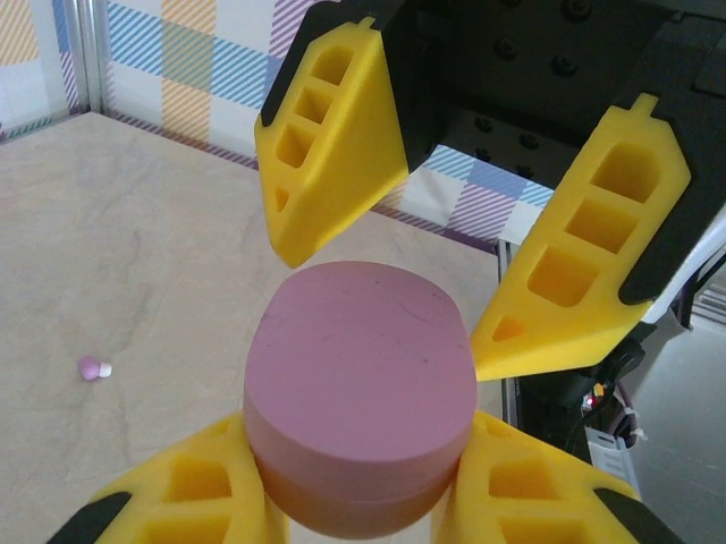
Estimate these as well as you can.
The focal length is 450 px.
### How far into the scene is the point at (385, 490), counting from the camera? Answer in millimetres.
60mm

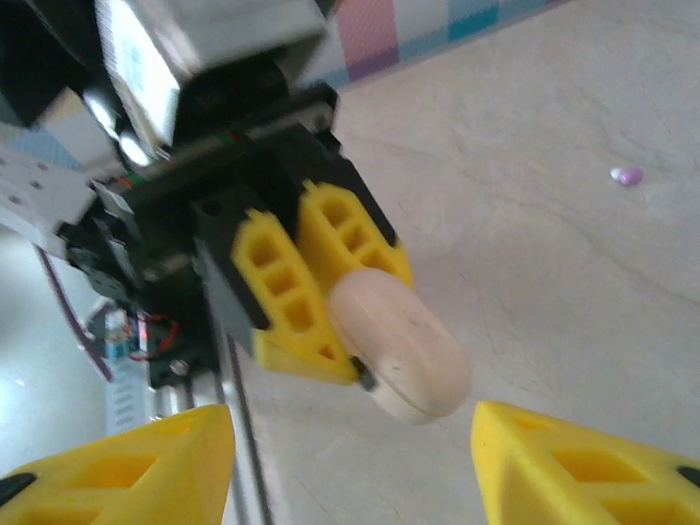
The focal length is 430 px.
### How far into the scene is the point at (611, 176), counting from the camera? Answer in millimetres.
436mm

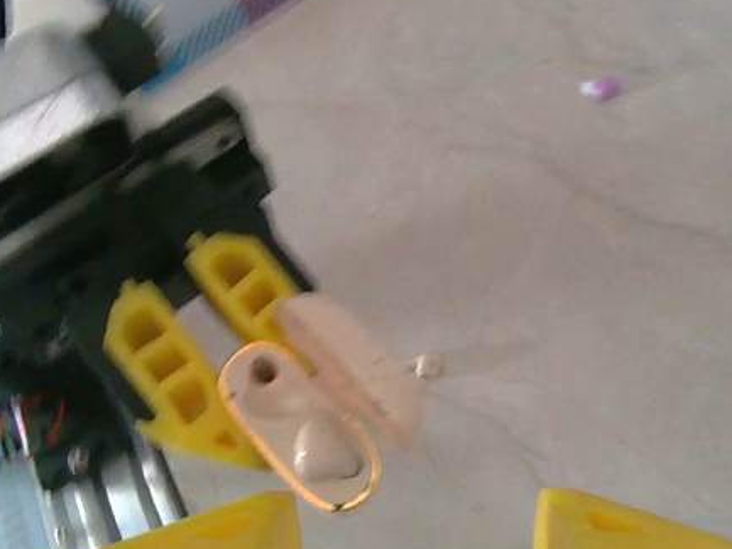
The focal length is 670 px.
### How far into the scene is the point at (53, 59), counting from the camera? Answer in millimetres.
140mm

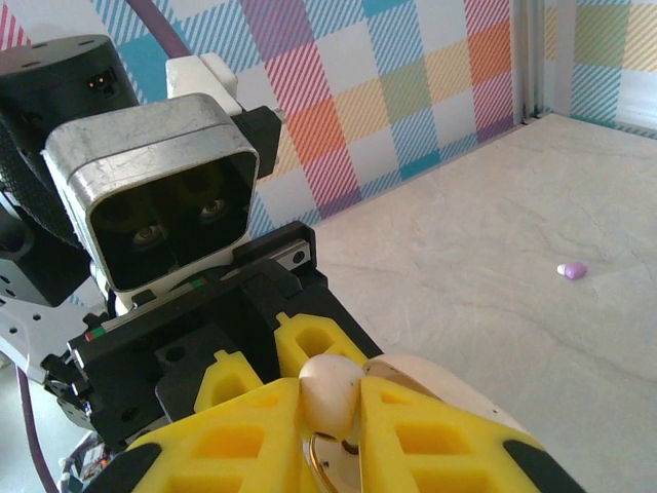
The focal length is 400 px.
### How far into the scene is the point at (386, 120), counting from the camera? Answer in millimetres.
709mm

